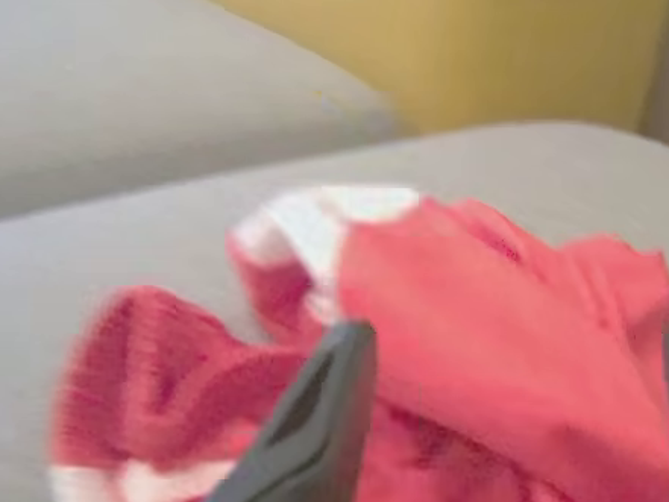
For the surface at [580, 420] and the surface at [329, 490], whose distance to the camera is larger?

The surface at [580, 420].

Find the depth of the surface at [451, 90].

72.3 centimeters.

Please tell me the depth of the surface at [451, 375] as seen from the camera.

14.5 centimeters.

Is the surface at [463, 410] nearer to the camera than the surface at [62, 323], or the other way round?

The surface at [463, 410].

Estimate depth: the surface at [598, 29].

73.9 centimeters.

